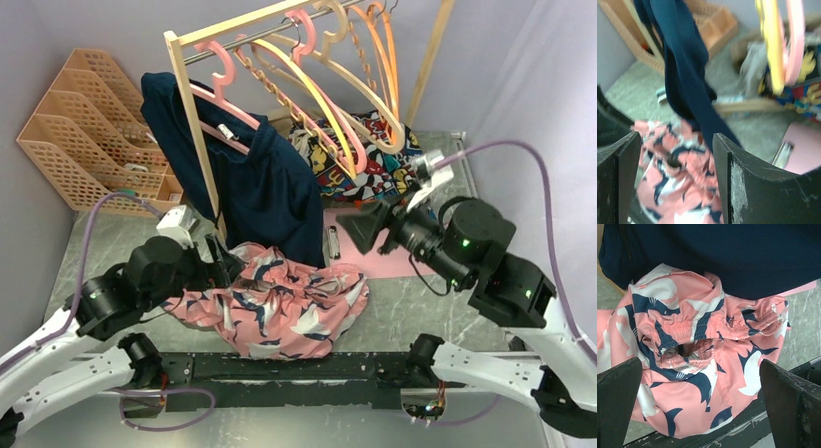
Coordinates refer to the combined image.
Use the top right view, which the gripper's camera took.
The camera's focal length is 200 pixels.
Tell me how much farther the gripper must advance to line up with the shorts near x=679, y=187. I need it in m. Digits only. 0.087
